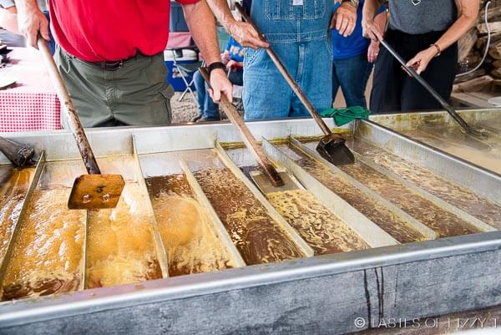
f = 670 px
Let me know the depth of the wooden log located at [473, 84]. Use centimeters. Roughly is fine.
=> The distance between the lens and the wooden log located at [473, 84] is 390 centimeters.
